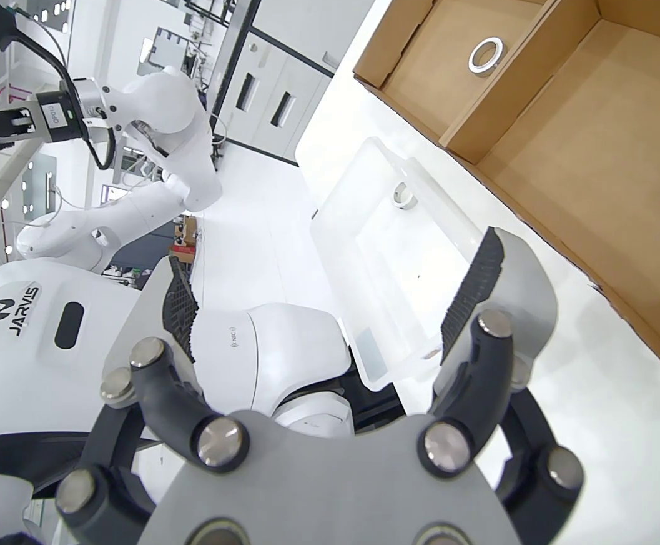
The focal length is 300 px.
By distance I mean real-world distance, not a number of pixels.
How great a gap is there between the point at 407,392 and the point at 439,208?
268 millimetres

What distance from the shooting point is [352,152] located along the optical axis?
638mm

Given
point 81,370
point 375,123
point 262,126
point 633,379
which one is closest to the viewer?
point 633,379

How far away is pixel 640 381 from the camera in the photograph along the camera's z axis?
0.760ft

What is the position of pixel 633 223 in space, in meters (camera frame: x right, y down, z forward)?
(0.269, -0.041, 0.241)

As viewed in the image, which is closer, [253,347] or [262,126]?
[253,347]

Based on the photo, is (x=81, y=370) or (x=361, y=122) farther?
(x=361, y=122)

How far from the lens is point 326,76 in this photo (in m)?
0.936

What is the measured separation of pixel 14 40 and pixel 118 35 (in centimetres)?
614.1

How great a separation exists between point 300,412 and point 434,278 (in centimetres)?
30.6

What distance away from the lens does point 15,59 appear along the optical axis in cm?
425.0

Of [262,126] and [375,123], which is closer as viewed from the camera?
[375,123]

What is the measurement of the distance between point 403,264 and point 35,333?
1.573 ft

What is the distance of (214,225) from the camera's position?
4.659m

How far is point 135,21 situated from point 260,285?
4729mm

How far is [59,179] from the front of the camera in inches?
205.56

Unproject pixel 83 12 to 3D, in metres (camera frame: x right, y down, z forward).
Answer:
(-3.825, -3.977, 3.950)

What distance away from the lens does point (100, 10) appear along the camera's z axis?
397.1 centimetres

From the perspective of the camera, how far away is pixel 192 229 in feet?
15.123

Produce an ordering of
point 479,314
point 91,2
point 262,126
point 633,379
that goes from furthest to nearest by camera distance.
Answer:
point 91,2
point 262,126
point 633,379
point 479,314

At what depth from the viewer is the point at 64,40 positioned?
4.236m

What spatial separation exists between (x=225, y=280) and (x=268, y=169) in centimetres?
148.1

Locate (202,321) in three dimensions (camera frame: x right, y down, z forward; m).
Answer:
(-0.220, 0.082, 0.518)
